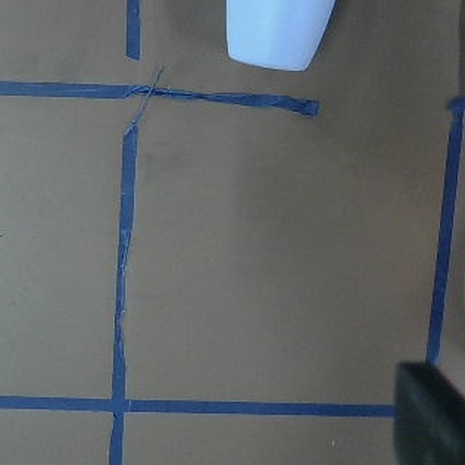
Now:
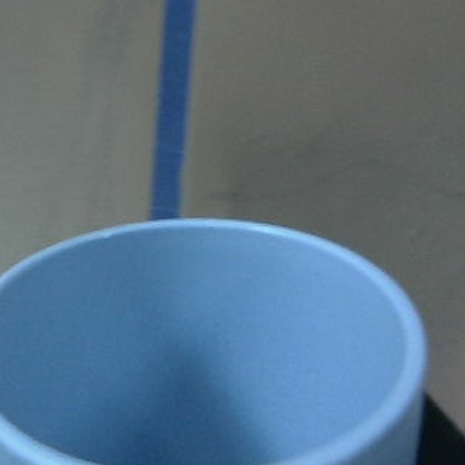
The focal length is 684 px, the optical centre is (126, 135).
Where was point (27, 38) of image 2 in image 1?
out of view
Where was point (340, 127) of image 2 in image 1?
out of view
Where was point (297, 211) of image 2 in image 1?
out of view
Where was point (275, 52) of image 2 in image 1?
out of view
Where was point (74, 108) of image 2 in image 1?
out of view
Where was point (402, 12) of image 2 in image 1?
out of view
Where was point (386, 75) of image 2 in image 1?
out of view
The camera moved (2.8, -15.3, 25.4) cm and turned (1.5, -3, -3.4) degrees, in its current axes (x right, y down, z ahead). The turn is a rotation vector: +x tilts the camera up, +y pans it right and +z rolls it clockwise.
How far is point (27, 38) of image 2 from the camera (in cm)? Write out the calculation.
Same point in image 1: out of view, so can't triangulate
Depth by eye ≈ 21.9 cm
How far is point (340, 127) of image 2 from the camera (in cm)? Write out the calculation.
Same point in image 1: out of view, so can't triangulate
Depth by eye ≈ 21.8 cm
